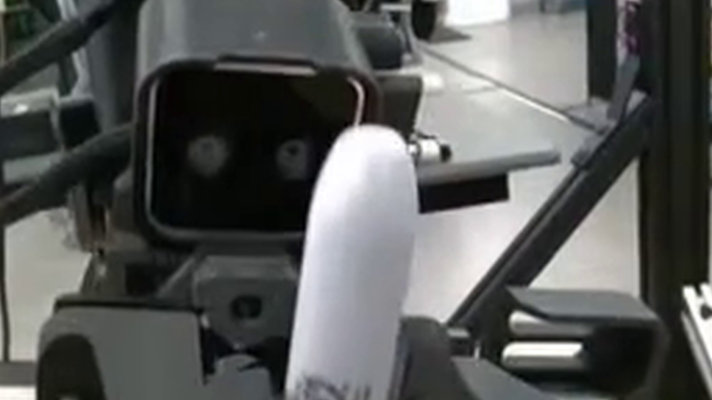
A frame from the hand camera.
- In this picture, how far from the camera is the point at x=107, y=343 (cm)? Format: JSON
- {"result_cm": 17}
- In this picture, how far from the camera is the point at x=237, y=240 (cm)? Format: JSON
- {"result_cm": 20}
- In this picture, how far from the camera is the point at x=115, y=18 (cm)? Format: JSON
- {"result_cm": 24}
- In this picture, how far from the camera is the point at x=190, y=126 (cm)? Format: JSON
- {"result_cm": 18}
- In this picture, how far from the camera is the point at x=652, y=176 (cm)? Format: JSON
- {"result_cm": 60}
- In this picture, how far from the camera is the point at x=115, y=390 (cm)? Format: JSON
- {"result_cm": 17}
